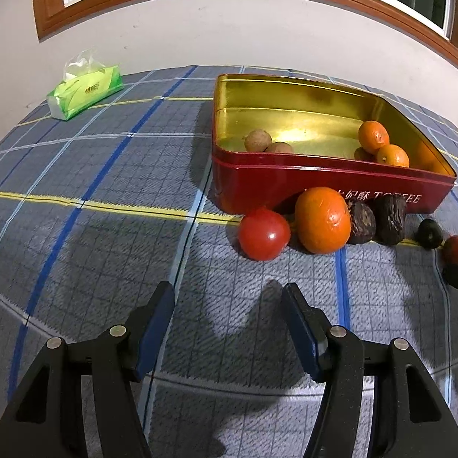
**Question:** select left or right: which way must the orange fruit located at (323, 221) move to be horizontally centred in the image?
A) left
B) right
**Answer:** A)

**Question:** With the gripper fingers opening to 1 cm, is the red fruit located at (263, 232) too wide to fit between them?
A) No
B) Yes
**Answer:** B)

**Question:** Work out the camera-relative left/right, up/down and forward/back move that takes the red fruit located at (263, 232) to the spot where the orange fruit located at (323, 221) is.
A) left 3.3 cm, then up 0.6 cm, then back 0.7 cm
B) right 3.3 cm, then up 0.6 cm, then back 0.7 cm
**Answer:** B)

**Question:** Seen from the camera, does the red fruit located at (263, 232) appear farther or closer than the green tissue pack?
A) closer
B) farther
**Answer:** A)

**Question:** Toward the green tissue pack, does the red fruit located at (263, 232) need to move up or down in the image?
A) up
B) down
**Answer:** A)

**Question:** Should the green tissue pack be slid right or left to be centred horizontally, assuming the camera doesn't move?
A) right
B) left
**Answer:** A)

